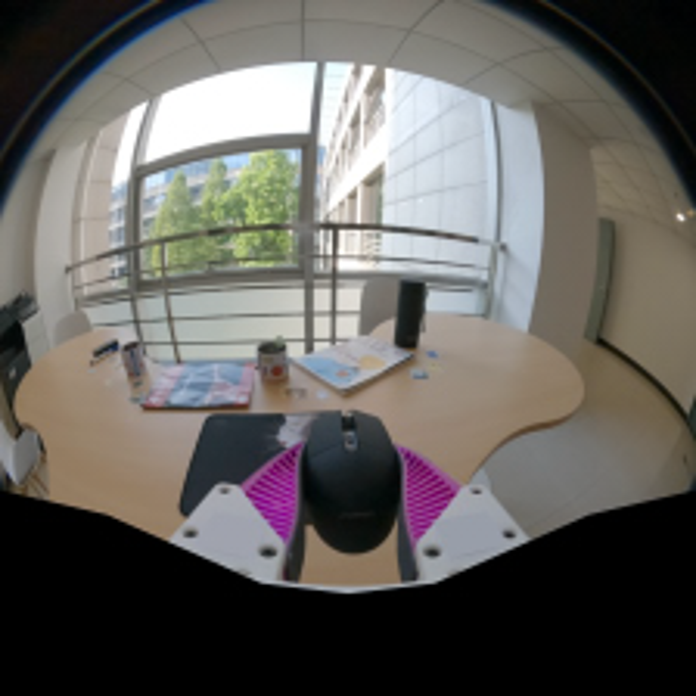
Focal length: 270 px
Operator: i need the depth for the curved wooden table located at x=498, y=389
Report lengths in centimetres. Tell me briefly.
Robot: Depth: 62.6 centimeters.
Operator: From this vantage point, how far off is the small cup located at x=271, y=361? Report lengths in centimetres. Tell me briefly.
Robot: 59.3 centimeters, roughly.
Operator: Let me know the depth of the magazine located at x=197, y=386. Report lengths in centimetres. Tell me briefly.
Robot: Its depth is about 58.2 centimeters.
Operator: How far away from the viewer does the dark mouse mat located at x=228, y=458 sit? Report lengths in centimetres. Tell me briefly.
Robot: The dark mouse mat located at x=228, y=458 sits about 39.9 centimeters away.
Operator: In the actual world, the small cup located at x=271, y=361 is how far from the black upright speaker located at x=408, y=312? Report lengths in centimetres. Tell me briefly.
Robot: Just about 43.4 centimeters.
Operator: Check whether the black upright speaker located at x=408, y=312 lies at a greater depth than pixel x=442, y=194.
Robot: nope
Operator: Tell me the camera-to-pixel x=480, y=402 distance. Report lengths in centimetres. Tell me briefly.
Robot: Roughly 57.8 centimeters.
